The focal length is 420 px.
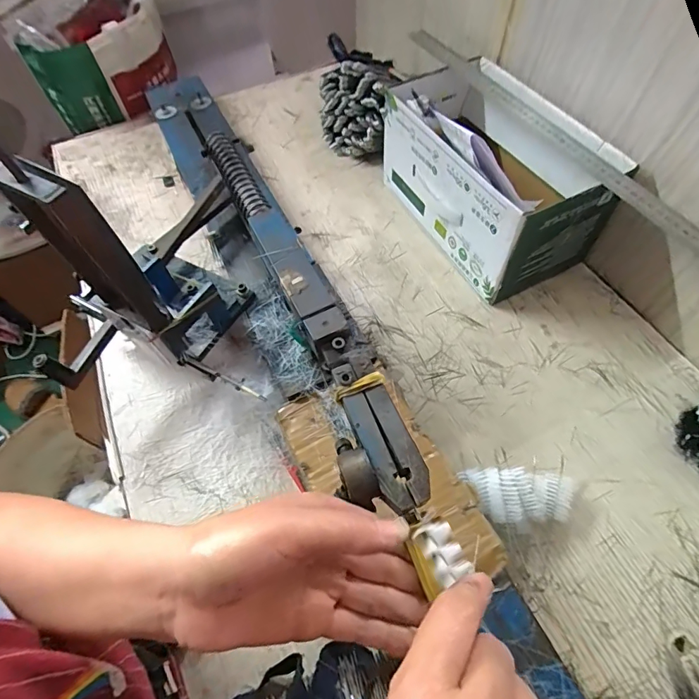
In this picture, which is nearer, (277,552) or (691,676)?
(277,552)

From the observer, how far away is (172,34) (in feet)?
3.12

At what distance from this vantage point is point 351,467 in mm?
273

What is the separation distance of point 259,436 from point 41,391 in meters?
1.14

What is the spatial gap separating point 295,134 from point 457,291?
16.57 inches

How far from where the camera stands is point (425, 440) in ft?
1.28

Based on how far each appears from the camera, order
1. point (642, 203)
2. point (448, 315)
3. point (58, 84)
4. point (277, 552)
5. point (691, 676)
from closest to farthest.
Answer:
point (277, 552)
point (691, 676)
point (642, 203)
point (448, 315)
point (58, 84)

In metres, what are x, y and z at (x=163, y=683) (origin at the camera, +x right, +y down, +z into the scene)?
(-0.142, 0.255, 0.323)

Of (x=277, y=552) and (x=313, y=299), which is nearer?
(x=277, y=552)

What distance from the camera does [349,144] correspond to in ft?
2.18

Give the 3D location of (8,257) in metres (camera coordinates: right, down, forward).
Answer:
(-0.928, -0.251, 1.152)

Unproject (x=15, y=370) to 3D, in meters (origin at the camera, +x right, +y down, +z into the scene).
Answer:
(-1.040, 0.067, 1.317)

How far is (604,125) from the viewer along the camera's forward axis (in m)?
0.46

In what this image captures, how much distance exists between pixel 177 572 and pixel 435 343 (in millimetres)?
362

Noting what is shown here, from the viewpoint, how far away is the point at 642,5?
0.39 metres

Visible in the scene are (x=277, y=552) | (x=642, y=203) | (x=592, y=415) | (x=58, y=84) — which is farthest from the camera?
(x=58, y=84)

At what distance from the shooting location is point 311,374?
0.42 m

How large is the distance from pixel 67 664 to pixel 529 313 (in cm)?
51.1

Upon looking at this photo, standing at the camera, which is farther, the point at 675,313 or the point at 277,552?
the point at 675,313

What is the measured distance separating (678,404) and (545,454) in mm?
156

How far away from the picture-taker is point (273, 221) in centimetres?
39.4

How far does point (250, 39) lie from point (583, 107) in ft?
2.84

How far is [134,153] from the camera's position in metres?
0.73
